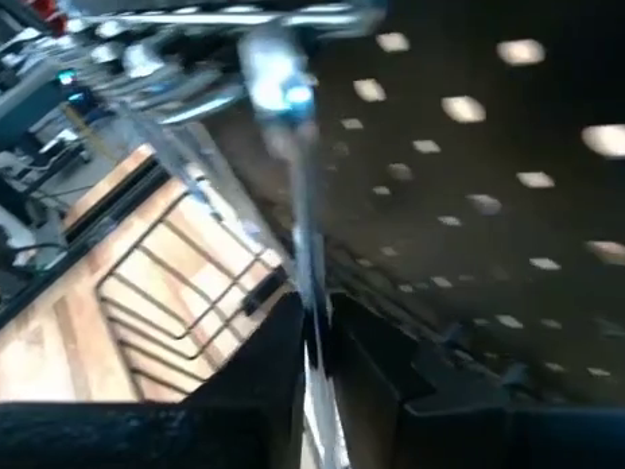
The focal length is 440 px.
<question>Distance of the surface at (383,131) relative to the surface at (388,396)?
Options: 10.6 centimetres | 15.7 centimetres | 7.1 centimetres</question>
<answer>7.1 centimetres</answer>
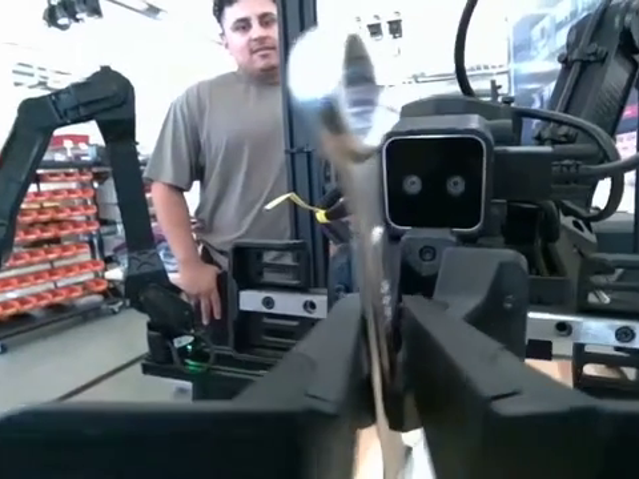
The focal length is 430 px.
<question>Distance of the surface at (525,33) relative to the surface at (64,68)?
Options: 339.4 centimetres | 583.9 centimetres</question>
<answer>339.4 centimetres</answer>
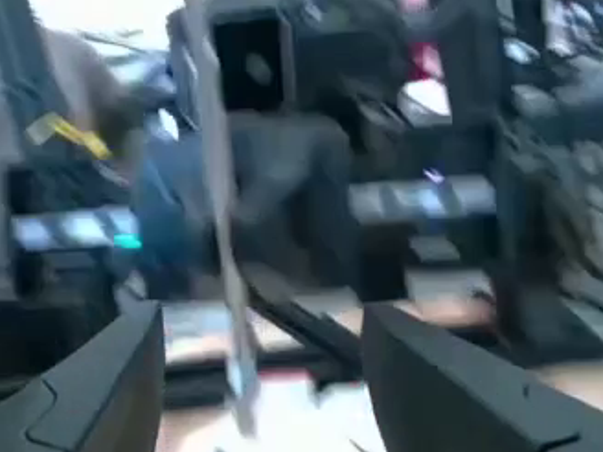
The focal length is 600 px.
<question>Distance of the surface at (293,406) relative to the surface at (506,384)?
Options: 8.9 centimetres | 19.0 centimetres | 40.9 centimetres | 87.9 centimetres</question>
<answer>40.9 centimetres</answer>
